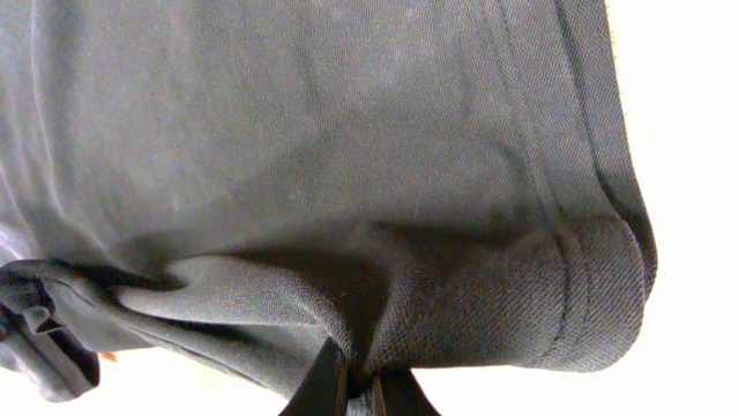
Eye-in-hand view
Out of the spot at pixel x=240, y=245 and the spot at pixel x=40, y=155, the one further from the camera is the spot at pixel x=40, y=155.
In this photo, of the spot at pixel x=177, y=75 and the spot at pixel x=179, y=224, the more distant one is the spot at pixel x=179, y=224.
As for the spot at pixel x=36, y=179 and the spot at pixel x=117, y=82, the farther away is the spot at pixel x=36, y=179.
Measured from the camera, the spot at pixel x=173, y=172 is twenty-two centimetres away.
